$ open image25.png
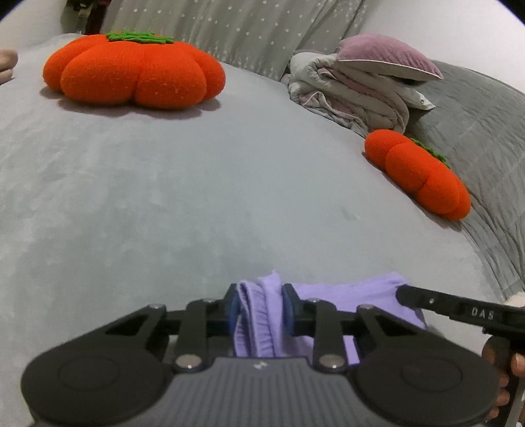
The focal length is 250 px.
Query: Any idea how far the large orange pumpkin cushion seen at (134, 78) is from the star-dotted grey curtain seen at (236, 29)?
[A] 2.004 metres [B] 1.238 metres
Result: A
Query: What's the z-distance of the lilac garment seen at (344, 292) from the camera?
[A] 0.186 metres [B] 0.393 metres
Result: A
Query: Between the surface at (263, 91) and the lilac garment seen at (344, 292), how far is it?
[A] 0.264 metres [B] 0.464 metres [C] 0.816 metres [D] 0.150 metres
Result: C
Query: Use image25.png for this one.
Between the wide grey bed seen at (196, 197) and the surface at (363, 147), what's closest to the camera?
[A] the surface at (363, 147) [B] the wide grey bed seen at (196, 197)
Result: B
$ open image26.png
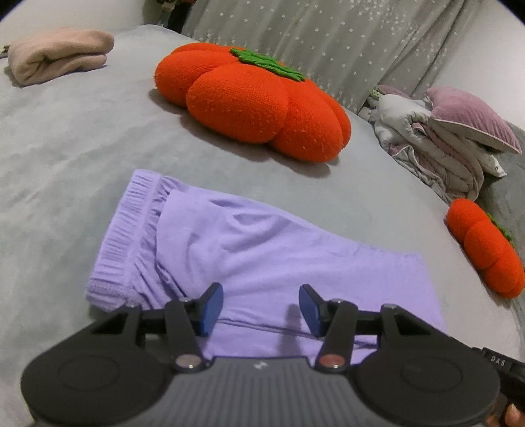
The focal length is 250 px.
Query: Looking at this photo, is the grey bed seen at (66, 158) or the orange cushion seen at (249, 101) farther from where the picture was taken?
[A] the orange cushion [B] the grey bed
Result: A
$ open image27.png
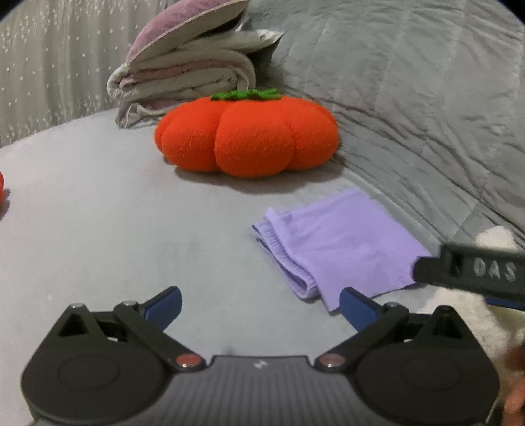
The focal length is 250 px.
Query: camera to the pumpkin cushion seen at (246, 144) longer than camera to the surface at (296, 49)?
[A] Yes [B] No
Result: B
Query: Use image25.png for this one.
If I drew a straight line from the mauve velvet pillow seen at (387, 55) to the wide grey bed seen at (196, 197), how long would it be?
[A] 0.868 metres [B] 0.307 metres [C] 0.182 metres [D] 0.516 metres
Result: A
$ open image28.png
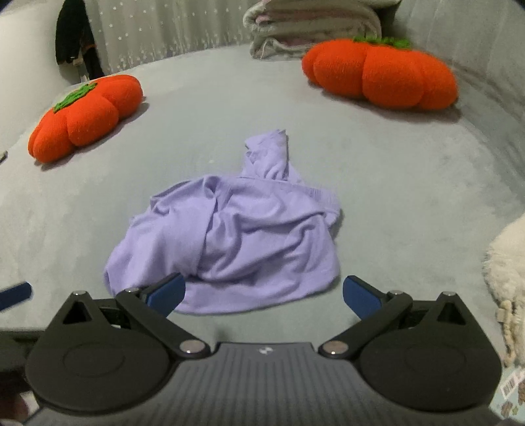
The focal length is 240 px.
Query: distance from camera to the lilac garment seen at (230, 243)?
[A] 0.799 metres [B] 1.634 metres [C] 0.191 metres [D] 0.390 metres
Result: C
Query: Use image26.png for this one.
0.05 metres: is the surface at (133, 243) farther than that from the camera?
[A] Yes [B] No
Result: A
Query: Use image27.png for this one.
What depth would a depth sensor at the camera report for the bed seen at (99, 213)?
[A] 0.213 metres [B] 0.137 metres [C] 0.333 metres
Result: C
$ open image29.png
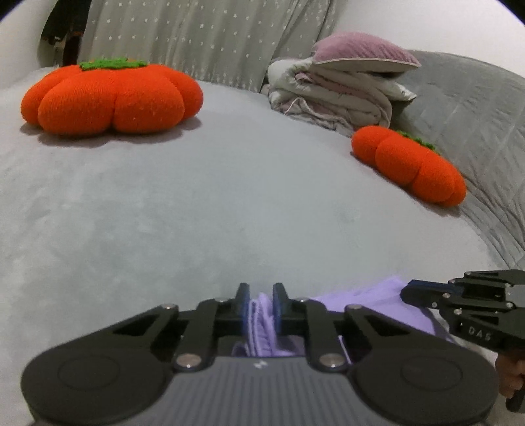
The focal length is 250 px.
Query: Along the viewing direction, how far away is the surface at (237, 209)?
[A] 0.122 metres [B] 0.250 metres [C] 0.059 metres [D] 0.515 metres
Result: B
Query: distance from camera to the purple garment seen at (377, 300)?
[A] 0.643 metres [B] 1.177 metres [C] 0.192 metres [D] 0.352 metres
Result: C
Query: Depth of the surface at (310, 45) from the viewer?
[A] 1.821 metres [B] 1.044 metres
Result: A
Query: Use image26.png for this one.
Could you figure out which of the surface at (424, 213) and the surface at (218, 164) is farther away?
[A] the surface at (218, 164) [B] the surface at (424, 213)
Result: B
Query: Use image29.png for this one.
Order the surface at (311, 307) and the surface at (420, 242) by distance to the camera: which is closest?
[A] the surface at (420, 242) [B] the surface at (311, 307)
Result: B
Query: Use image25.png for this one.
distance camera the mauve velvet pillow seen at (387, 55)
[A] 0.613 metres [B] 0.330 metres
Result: A
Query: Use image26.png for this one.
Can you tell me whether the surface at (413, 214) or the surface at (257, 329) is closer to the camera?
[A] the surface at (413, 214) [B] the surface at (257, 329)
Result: B
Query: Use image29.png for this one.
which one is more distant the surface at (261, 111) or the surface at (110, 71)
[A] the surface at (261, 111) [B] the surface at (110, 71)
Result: A
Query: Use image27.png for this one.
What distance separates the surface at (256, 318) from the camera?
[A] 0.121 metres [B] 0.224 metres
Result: B
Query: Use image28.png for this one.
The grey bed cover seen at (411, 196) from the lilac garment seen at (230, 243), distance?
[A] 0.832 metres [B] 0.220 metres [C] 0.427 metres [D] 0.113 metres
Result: B
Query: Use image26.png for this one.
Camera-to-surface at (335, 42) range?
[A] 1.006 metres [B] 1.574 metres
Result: B
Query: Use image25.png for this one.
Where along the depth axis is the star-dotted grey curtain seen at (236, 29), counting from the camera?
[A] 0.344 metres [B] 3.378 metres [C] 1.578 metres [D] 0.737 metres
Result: C
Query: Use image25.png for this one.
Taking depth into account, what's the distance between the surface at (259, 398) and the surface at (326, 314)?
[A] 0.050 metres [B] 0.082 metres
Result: A
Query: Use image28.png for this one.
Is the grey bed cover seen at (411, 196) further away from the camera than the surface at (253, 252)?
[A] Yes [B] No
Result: A
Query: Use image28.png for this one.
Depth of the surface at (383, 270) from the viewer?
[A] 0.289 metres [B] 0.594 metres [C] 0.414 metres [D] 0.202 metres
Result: D
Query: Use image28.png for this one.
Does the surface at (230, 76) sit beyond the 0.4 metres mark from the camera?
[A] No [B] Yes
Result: B
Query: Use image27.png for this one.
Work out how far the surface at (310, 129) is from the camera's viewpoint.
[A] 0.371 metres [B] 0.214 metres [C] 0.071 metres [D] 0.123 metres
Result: A
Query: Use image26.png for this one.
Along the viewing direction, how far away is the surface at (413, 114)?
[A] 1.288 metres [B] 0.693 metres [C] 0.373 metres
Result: B
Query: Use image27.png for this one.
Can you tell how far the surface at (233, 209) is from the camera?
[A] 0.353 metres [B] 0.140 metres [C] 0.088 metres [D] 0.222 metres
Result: A
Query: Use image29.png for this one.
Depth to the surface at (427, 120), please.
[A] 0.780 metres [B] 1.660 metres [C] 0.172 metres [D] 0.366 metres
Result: A
